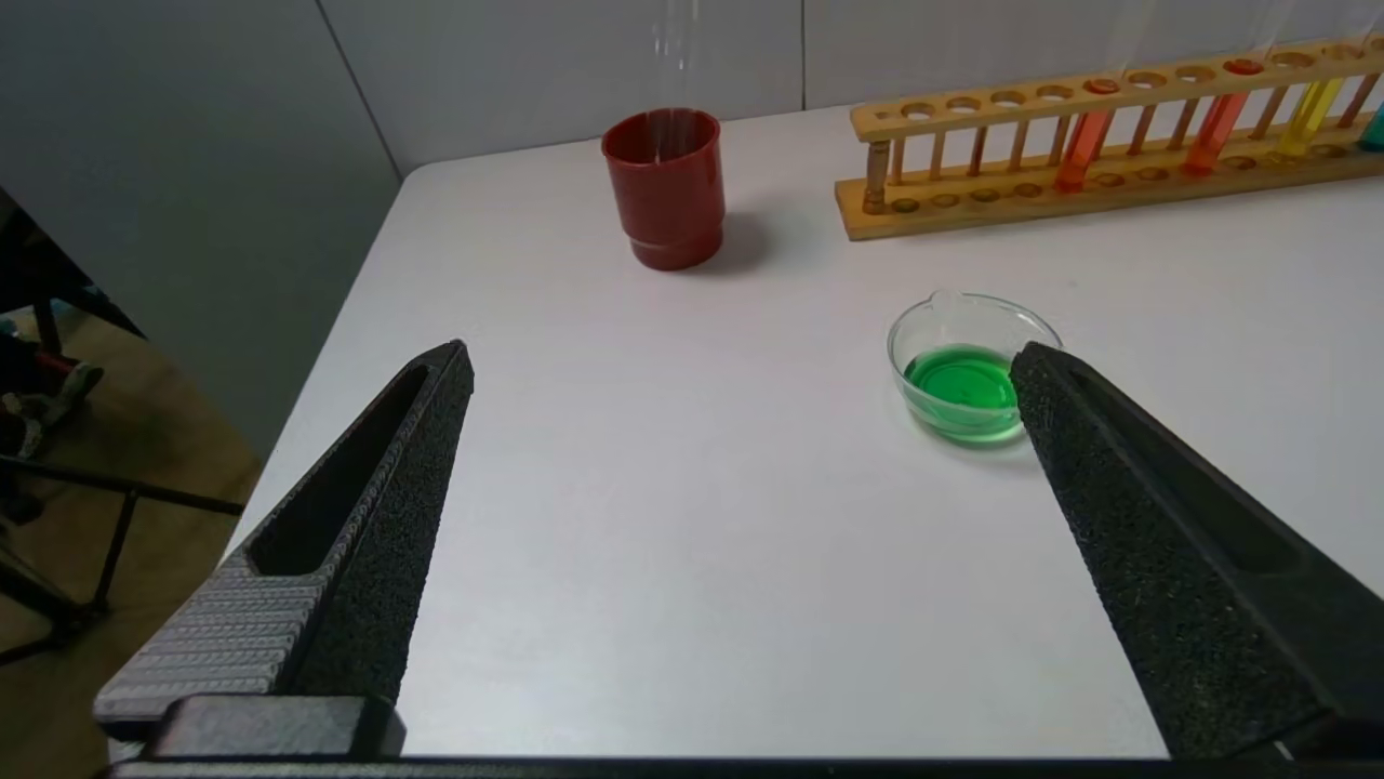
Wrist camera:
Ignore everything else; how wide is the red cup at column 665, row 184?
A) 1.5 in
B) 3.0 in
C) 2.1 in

B) 3.0 in

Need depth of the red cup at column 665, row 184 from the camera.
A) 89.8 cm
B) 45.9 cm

B) 45.9 cm

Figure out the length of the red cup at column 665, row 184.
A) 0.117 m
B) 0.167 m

A) 0.117 m

